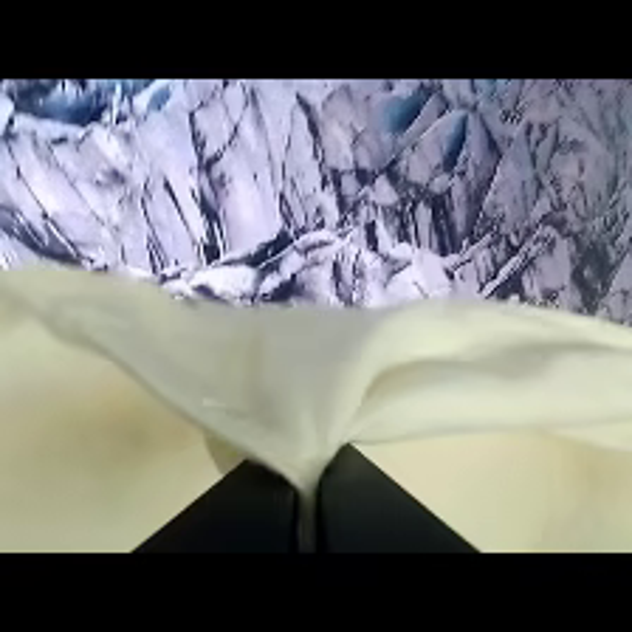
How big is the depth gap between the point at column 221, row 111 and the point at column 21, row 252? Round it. approx. 7 centimeters
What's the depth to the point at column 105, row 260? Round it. approx. 33 centimeters
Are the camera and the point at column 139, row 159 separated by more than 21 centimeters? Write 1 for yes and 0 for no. 1
